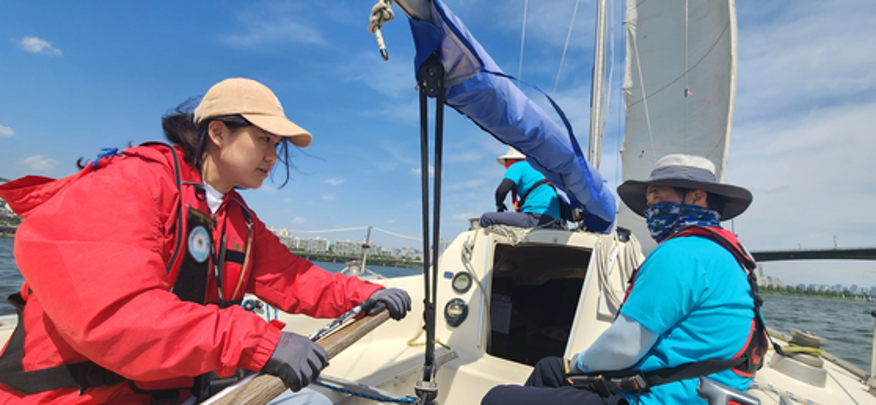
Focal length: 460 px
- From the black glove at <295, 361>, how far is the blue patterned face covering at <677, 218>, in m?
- About 1.054 meters, straight-line.
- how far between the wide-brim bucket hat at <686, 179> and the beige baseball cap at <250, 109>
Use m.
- The distance is about 1.126 meters.
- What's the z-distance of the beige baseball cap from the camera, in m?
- Close to 1.008 meters.
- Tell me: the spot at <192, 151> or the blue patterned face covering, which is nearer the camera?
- The spot at <192, 151> is closer.
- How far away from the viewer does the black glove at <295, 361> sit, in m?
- It's roughly 0.863 meters from the lens.
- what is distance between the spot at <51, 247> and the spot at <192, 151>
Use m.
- My estimate is 0.372 meters.
